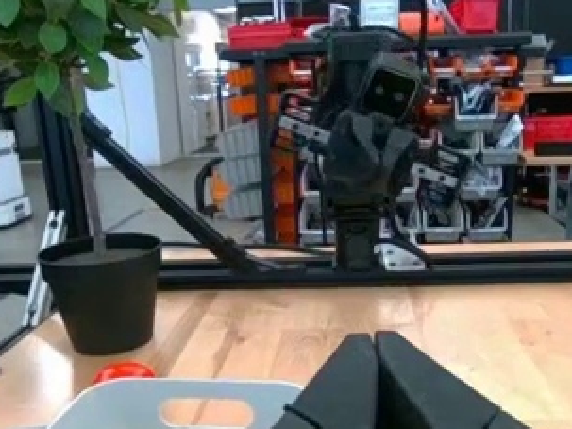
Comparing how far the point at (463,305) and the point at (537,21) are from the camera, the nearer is the point at (463,305).
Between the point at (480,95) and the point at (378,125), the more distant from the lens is the point at (480,95).
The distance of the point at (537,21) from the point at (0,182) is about 4.21 m.
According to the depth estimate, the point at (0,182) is 4.93 m from the camera.
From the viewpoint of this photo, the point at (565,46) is 4.27 m away.
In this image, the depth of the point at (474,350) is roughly 0.57 m.
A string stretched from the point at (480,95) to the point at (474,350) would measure 1.95 m.
